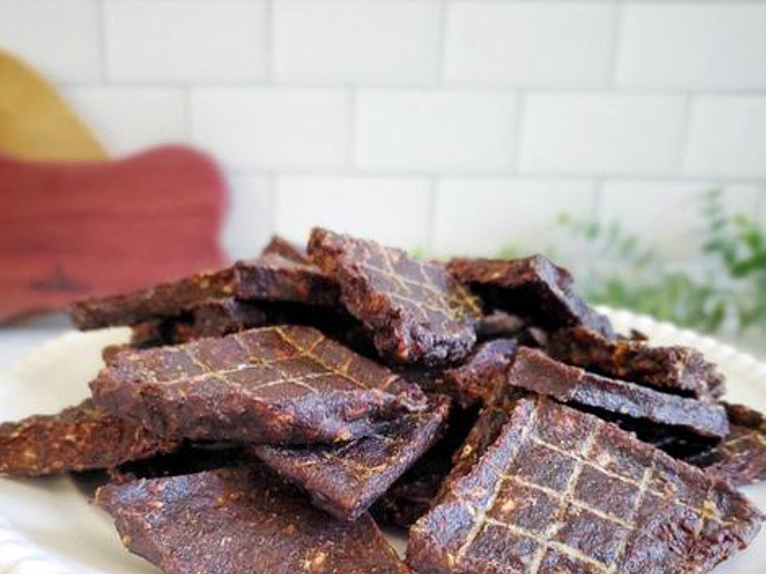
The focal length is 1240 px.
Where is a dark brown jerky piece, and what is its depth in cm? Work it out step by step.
Position in the image: (576, 517)
Edge pixels: (413, 527), (758, 514)
Apparent size = √((758 − 413)² + (527 − 514)²) = 345 px
Actual size ≈ 9.1 cm
Depth = focal length × actual size / apparent size = 1240 × 9.1 / 345 = 32.7 cm
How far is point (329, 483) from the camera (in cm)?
32.6
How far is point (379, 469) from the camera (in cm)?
33.2
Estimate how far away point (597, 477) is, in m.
0.339
